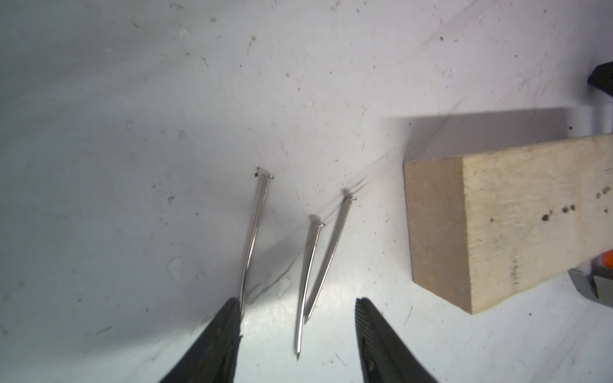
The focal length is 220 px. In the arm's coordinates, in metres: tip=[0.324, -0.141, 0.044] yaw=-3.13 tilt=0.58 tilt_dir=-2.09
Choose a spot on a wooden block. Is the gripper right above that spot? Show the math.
Wooden block: at (511, 217)
Going straight down, the gripper lands at: (285, 284)
Gap right in the image ≈ 0.120 m
Gap up in the image ≈ 0.036 m
Image right, in the arm's axes = (cos(yaw), sin(yaw)) = (cos(-3.13), sin(-3.13)) = (-1.000, -0.012)
Image up, in the arm's axes = (-sin(yaw), cos(yaw)) = (0.012, -1.000)
Move = gap right × image right + gap up × image up = 0.120 × (-1.000, -0.012) + 0.036 × (0.012, -1.000) = (-0.120, -0.037) m
Target = tip + move = (0.324, -0.141) + (-0.120, -0.037) = (0.204, -0.178) m
Length of the move = √((-0.120)² + (-0.037)²) = 0.126 m
Lined up (within 0.02 m)? 0.126 ≥ 0.02, so no
